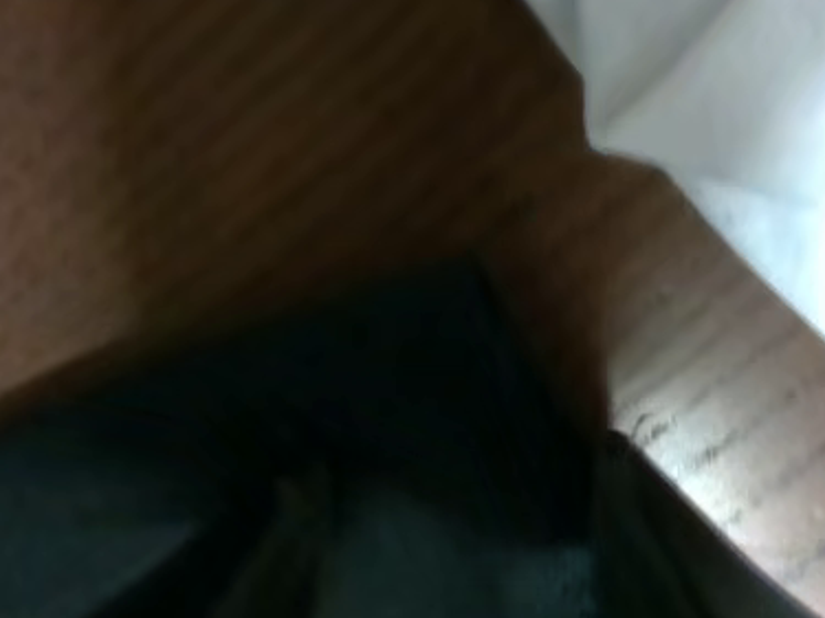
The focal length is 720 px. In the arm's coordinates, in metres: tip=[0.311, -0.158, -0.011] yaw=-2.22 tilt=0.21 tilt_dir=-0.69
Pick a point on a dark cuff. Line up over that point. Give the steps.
Dark cuff: pixel (401, 363)
Spot straight below the gripper: (458, 479)
Error right in the picture ≈ -0.007 m
Error up in the picture ≈ 0.017 m
Picture right, in the arm's axes = (cos(yaw), sin(yaw)) = (cos(-2.22), sin(-2.22)) = (-0.605, -0.797)
Picture up, in the arm's axes = (-sin(yaw), cos(yaw)) = (0.797, -0.605)
Move = error right * picture right + error up * picture up = -0.007 * (-0.605, -0.797) + 0.017 * (0.797, -0.605) = (0.018, -0.005) m
Target = tip + move = (0.311, -0.158) + (0.018, -0.005) = (0.329, -0.163) m
Length of the move = sqrt(0.018^2 + (-0.005)^2) = 0.019 m
Lined up to begin with (within 0.02 m)? 0.019 < 0.02, so yes
